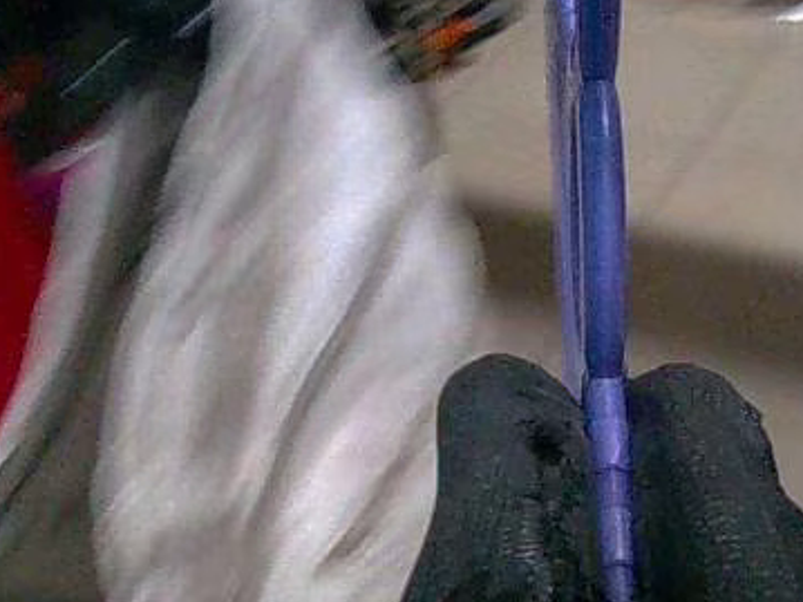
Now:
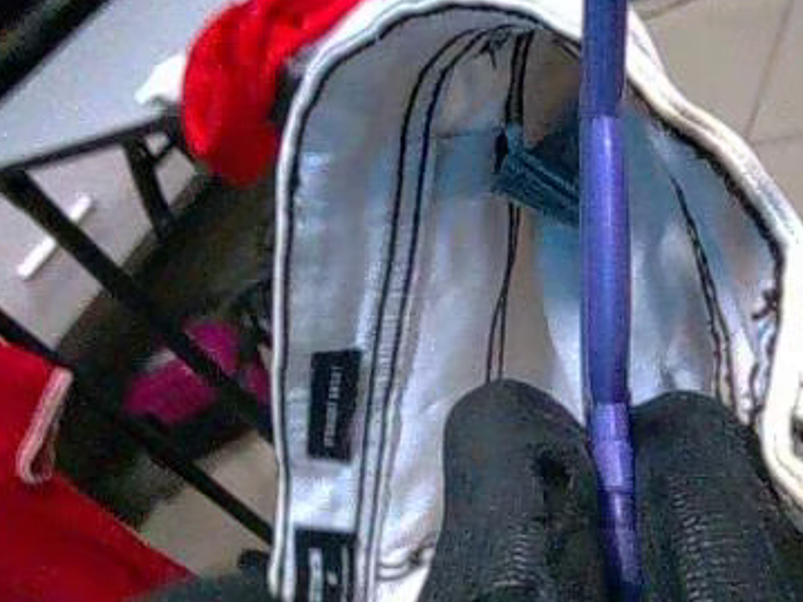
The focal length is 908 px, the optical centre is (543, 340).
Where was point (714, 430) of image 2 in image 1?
on the gripper
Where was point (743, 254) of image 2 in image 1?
moved
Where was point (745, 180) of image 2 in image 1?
moved
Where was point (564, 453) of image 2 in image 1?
on the gripper
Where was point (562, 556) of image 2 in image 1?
on the gripper
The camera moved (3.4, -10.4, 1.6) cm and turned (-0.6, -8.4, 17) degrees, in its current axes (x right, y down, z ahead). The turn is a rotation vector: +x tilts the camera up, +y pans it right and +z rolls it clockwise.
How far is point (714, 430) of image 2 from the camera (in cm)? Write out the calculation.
Match in image 1: it moves with the camera, so can't triangulate
Estimated depth ≈ 8.1 cm
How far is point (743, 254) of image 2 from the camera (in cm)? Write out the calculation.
Match in image 1: it moved, so can't triangulate
Estimated depth ≈ 10.0 cm
